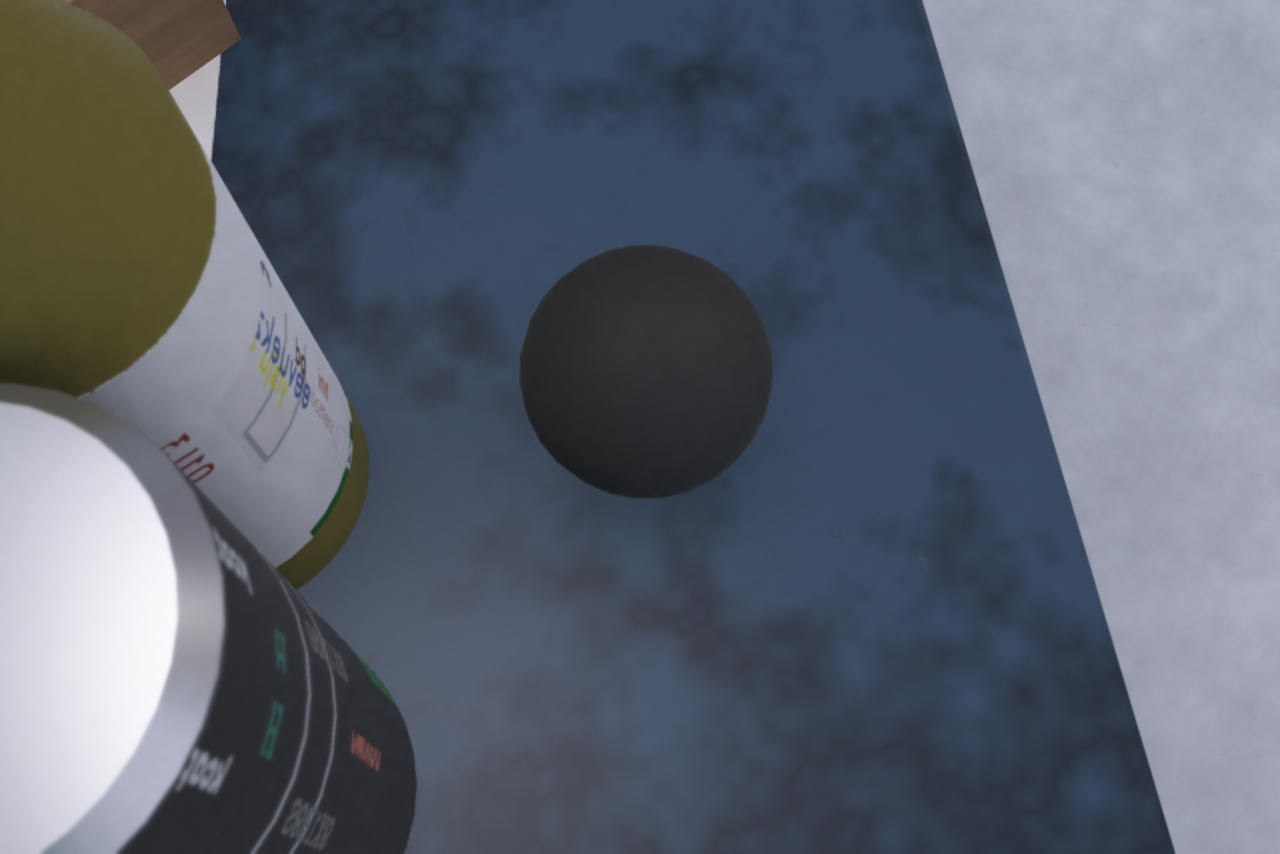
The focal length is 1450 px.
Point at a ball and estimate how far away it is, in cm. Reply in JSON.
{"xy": [646, 371], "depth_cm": 25.2}
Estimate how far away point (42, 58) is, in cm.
17.3
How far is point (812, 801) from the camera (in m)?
0.267
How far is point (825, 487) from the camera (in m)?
0.291
